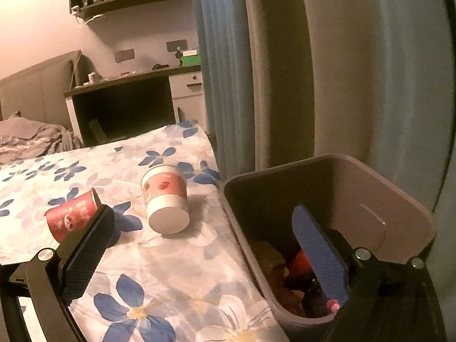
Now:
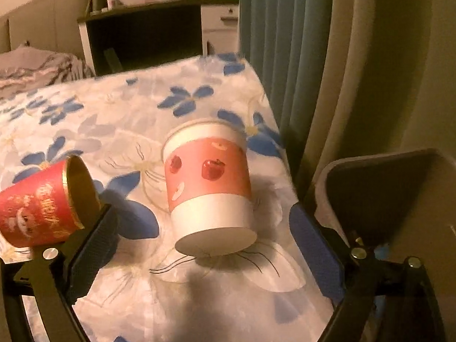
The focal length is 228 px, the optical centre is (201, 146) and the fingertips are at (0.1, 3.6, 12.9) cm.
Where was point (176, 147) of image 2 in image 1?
[147, 179]
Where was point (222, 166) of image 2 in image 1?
[167, 183]
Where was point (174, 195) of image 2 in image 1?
[147, 200]
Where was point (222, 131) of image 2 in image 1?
[170, 169]
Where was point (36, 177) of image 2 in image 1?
[72, 201]
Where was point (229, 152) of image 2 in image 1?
[172, 178]
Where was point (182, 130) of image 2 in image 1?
[150, 170]
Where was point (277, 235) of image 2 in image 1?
[204, 218]
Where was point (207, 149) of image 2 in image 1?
[161, 177]
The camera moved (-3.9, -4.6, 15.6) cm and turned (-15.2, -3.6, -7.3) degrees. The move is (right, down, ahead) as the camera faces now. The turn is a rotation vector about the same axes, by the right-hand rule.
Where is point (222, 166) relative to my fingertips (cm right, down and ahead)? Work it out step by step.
Same point in image 1: (167, 183)
Lens distortion: small
Without the rotation = (167, 183) rotated by (15.2, 3.6, 7.3) degrees = (181, 119)
Disparity in y = 119 - 166 = -47 px
Pixels from centre = 119 - 146 = -27 px
Depth = (focal length * move down - pixels from centre * move ahead) / disparity = (228 * (-4.6) - (-27) * 15.6) / (-47) = (-1048.8 - (-421.2)) / (-47) = -627.6 / (-47) = 13.4 cm
Right of the camera = (x - centre x) * depth / focal length = (222 - 201) * 13.4 / 228 = 1.2 cm
Down from the camera = (y - centre y) * depth / focal length = (166 - 146) * 13.4 / 228 = 1.2 cm
From the fingertips = (right, down, depth) - fingertips = (1.2, 1.2, 13.4) - (0.1, 3.6, 12.9) = (1.1, -2.4, 0.5) cm
Is that point where the fingertips would close? no
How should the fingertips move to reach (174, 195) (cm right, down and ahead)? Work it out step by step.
Same point in image 1: (147, 200)
Lens distortion: small
Without the rotation = (147, 200) rotated by (15.2, 3.6, 7.3) degrees = (161, 132)
Disparity in y = 132 - 195 = -63 px
Pixels from centre = 132 - 146 = -14 px
Depth = (focal length * move down - pixels from centre * move ahead) / disparity = (228 * (-4.6) - (-14) * 15.6) / (-63) = (-1048.8 - (-218.4)) / (-63) = -830.4 / (-63) = 13.2 cm
Right of the camera = (x - centre x) * depth / focal length = (174 - 201) * 13.2 / 228 = -1.6 cm
Down from the camera = (y - centre y) * depth / focal length = (195 - 146) * 13.2 / 228 = 2.8 cm
From the fingertips = (right, down, depth) - fingertips = (-1.6, 2.8, 13.2) - (0.1, 3.6, 12.9) = (-1.7, -0.8, 0.3) cm
Is that point where the fingertips would close? yes
